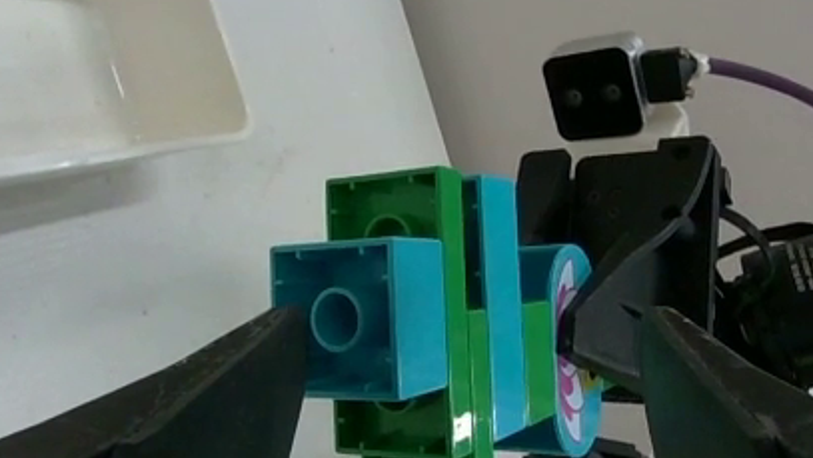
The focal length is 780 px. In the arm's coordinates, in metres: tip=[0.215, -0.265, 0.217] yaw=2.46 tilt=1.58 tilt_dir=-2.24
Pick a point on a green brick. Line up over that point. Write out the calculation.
Green brick: pixel (392, 205)
Going straight down, the gripper lands at: (390, 346)
Gap right in the image ≈ -0.006 m
Gap up in the image ≈ 0.034 m
Image right, in the arm's axes = (cos(yaw), sin(yaw)) = (cos(2.46), sin(2.46)) = (-0.777, 0.630)
Image up, in the arm's axes = (-sin(yaw), cos(yaw)) = (-0.630, -0.777)
Move = gap right × image right + gap up × image up = -0.006 × (-0.777, 0.630) + 0.034 × (-0.630, -0.777) = (-0.017, -0.030) m
New position = tip + move = (0.215, -0.265) + (-0.017, -0.030) = (0.198, -0.295) m
Distance to move = √((-0.017)² + (-0.030)²) = 0.034 m
Lined up already (within 0.02 m)? 0.034 ≥ 0.02, so no
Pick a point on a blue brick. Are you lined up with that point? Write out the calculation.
Blue brick: pixel (370, 295)
Going straight down, the gripper lands at: (390, 346)
Gap right in the image ≈ -0.008 m
Gap up in the image ≈ 0.007 m
Image right, in the arm's axes = (cos(yaw), sin(yaw)) = (cos(2.46), sin(2.46)) = (-0.777, 0.630)
Image up, in the arm's axes = (-sin(yaw), cos(yaw)) = (-0.630, -0.777)
Move = gap right × image right + gap up × image up = -0.008 × (-0.777, 0.630) + 0.007 × (-0.630, -0.777) = (0.002, -0.010) m
New position = tip + move = (0.215, -0.265) + (0.002, -0.010) = (0.217, -0.275) m
Distance to move = √(0.002² + (-0.010)²) = 0.010 m
Lined up (within 0.02 m)? 0.010 < 0.02, so yes
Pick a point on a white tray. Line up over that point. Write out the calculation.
White tray: pixel (44, 35)
Going straight down, the gripper lands at: (390, 346)
Gap right in the image ≈ -0.011 m
Gap up in the image ≈ 0.204 m
Image right, in the arm's axes = (cos(yaw), sin(yaw)) = (cos(2.46), sin(2.46)) = (-0.777, 0.630)
Image up, in the arm's axes = (-sin(yaw), cos(yaw)) = (-0.630, -0.777)
Move = gap right × image right + gap up × image up = -0.011 × (-0.777, 0.630) + 0.204 × (-0.630, -0.777) = (-0.120, -0.165) m
New position = tip + move = (0.215, -0.265) + (-0.120, -0.165) = (0.095, -0.430) m
Distance to move = √((-0.120)² + (-0.165)²) = 0.204 m
Lined up already (within 0.02 m)? 0.204 ≥ 0.02, so no
